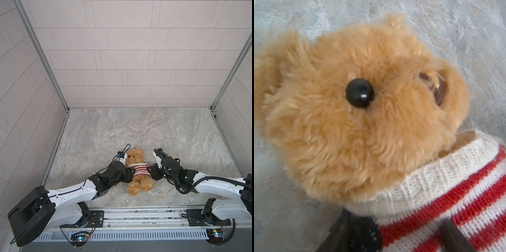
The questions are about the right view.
[request] Gripper needs to face the ribbed white collar seen at column 436, row 176. What's the shift across and up/down, in centimeters? Tell me briefly.
[reply] You'd go 2.2 cm right and 3.0 cm up.
